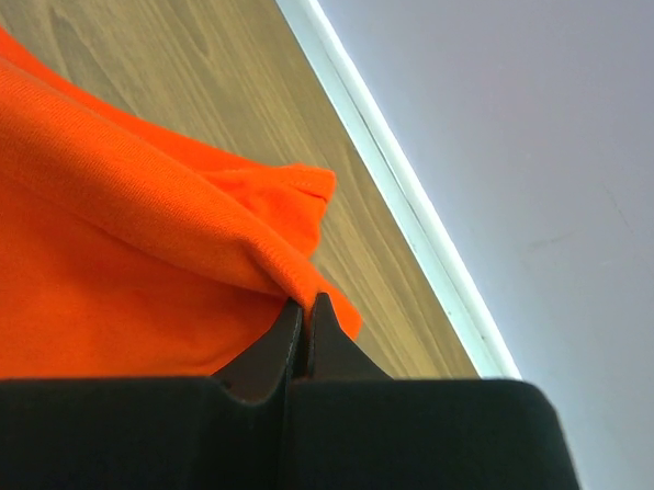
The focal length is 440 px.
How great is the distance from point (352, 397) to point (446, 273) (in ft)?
1.01

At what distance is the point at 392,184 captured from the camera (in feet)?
1.06

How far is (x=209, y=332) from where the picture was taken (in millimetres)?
172

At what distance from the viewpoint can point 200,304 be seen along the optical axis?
0.17m

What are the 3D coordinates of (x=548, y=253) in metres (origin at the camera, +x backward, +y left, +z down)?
(-0.275, -0.141, 0.006)

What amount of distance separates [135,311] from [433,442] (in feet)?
0.52

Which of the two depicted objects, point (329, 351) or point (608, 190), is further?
point (608, 190)

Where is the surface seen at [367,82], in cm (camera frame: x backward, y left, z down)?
(-33.2, -3.1, -12.4)

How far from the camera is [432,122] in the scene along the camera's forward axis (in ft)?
1.00

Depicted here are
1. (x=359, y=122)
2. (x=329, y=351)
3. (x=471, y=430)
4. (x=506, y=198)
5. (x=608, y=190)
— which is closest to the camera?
(x=471, y=430)

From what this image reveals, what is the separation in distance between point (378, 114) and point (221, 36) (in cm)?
12.5

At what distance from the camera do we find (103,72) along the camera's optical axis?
228 mm

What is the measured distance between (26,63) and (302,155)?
14.9 centimetres

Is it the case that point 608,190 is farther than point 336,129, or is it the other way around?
point 336,129

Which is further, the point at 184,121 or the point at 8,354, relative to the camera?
the point at 184,121

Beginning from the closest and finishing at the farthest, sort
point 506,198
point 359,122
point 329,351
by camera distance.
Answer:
point 329,351 < point 506,198 < point 359,122

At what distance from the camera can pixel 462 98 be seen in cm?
28.2

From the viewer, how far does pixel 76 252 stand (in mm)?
161

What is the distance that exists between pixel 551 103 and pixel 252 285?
0.672 feet

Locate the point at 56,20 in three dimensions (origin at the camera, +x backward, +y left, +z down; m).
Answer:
(-0.224, 0.141, -0.117)

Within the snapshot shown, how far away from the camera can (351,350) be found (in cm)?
9.4

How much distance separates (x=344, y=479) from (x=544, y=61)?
0.27 meters

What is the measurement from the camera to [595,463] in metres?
0.30
